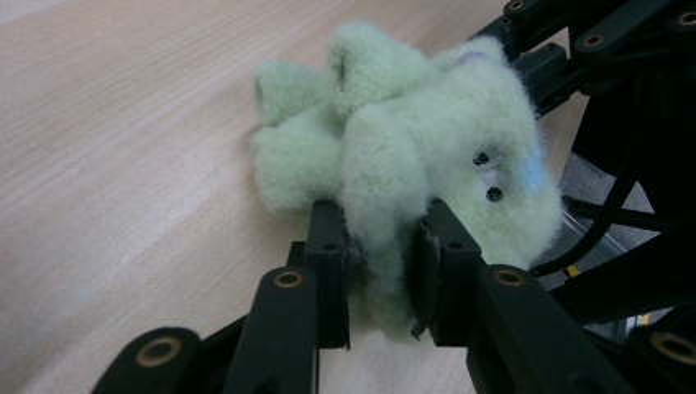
How far apart are the surface at (668, 358) and the surface at (475, 217) in real space, point to point? I need it in cm.
=> 5.3 cm.
How far apart are the surface at (445, 307) and the surface at (27, 119) in real space, point to point? I need it in cm.
=> 12.2 cm.
How far apart are the surface at (189, 202) and the surface at (421, 284) in real space, point to point? I need it in cm.
=> 7.2 cm.
Which sits in front relative to the camera, the surface at (189, 202) or the surface at (668, 358)?
=> The surface at (668, 358).
Work out how far the surface at (421, 284) is from the camera's viewpoint. I need it in cm.
=> 8.2 cm.
what depth is the surface at (445, 307) at
I need it in cm.
=> 7.2 cm.
Let me know whether the surface at (27, 119) is farther from the camera than 5 cm. Write 1 for yes and 0 for no.
=> 1
Could you estimate how far the surface at (475, 217) is from the camera? I need it in cm.
=> 10.0 cm.
